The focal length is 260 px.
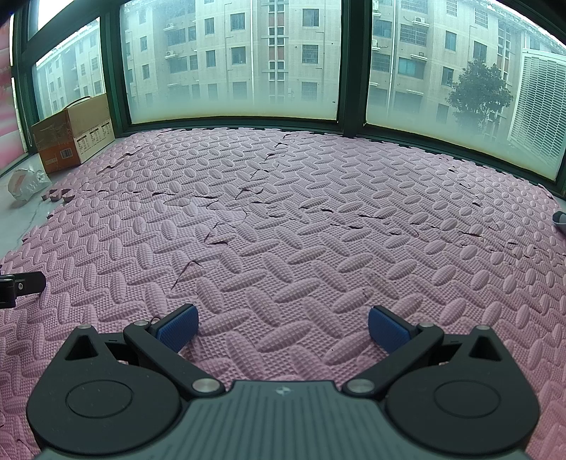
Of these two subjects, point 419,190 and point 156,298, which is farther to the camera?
point 419,190

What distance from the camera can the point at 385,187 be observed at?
29.7 centimetres

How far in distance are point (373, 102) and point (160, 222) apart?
462mm

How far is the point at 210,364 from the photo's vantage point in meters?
0.13

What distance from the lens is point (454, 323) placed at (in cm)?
14.8

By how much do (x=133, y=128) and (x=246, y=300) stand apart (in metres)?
0.67

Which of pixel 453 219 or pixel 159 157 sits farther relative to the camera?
pixel 159 157

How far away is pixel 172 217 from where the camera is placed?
0.25m

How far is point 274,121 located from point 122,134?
43.6 cm

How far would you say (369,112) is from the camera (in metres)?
0.47

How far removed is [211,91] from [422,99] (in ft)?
1.54

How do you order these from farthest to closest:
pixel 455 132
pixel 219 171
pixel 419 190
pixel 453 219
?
pixel 455 132 → pixel 219 171 → pixel 419 190 → pixel 453 219

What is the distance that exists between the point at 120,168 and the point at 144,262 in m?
0.27

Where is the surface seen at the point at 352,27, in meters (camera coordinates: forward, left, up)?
(0.344, -0.127, 0.396)

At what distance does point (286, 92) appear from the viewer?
19.40 inches

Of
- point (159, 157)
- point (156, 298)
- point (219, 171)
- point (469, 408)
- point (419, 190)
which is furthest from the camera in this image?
point (159, 157)

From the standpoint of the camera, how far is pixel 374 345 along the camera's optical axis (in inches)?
5.56

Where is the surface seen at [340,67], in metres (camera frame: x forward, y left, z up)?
(0.423, -0.114, 0.350)

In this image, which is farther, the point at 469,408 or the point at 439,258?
the point at 439,258

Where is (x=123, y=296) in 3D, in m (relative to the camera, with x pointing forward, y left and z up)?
(0.168, 0.119, -0.038)

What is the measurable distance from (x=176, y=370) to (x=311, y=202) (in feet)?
0.74

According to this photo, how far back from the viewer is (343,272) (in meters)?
0.19

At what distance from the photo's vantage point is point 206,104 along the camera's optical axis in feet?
1.79
